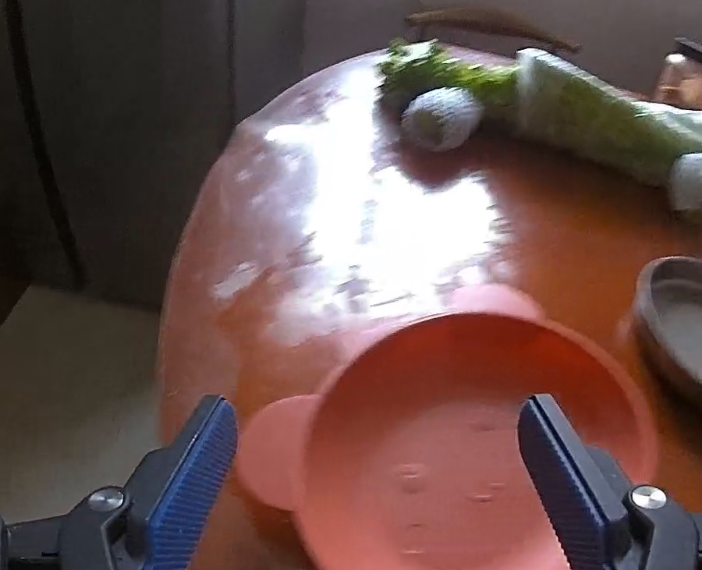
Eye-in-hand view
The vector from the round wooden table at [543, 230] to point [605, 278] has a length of 0.06 m.
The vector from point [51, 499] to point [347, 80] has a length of 1.01 m.
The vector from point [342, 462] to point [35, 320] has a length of 1.34 m.
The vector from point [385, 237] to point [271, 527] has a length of 0.20 m.
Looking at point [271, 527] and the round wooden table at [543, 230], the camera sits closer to point [271, 527].
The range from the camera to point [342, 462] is 0.18 m.
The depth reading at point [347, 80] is 0.51 m.
